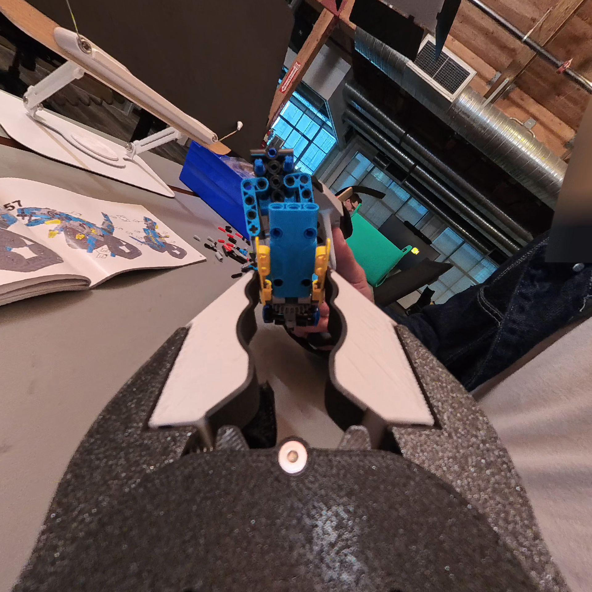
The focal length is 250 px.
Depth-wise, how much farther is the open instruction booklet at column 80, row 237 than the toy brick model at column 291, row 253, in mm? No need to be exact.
97 mm

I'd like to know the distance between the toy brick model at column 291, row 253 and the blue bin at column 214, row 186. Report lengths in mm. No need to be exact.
538 mm

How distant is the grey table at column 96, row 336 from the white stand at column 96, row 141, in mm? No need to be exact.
423 mm

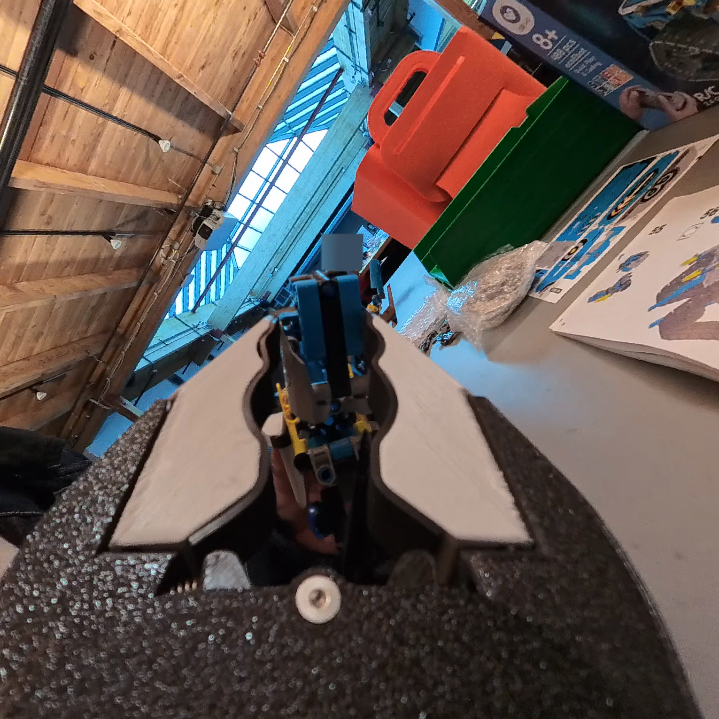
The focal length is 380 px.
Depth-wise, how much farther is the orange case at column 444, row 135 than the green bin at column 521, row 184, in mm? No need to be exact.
180 mm

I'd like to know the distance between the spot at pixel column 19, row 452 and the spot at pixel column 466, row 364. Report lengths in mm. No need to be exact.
441 mm

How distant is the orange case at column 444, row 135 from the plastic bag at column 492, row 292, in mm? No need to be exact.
401 mm

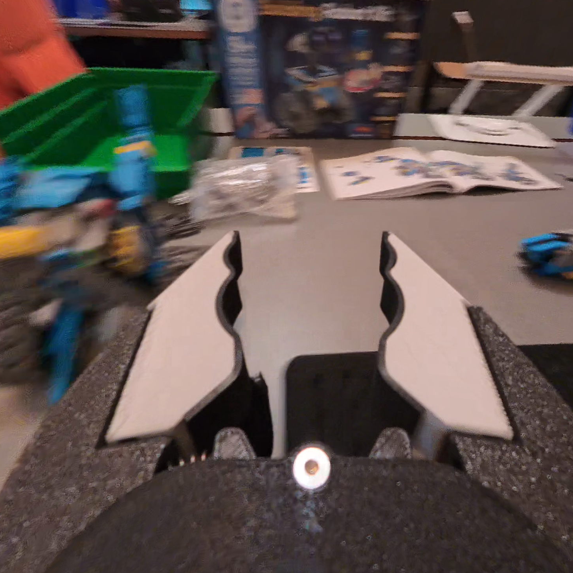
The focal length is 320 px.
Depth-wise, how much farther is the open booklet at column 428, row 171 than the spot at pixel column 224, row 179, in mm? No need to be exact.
61 mm

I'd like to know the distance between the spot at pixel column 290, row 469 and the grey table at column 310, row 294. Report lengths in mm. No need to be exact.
260 mm

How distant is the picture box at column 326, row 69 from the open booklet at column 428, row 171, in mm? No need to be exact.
248 mm

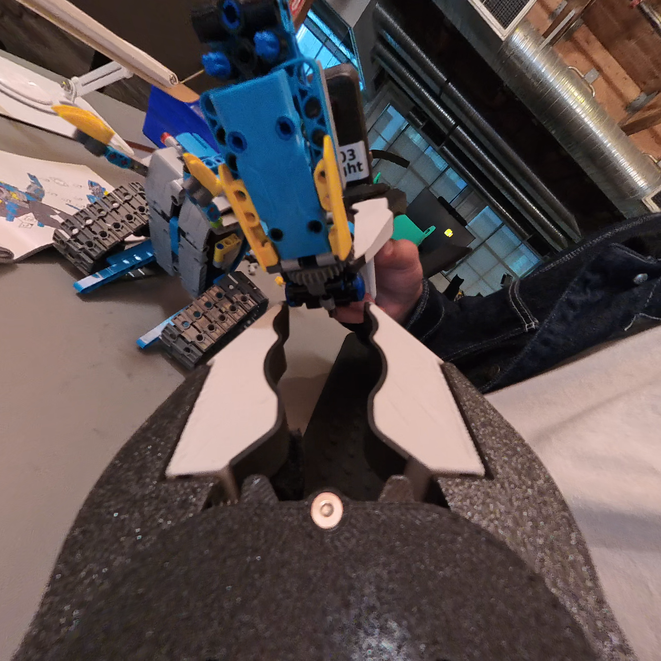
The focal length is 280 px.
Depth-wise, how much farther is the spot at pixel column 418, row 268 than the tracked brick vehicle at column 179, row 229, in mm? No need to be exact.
65 mm

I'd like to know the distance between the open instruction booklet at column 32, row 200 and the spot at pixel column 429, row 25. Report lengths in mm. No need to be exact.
6170 mm

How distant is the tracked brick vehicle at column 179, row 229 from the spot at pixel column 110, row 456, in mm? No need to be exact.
160 mm

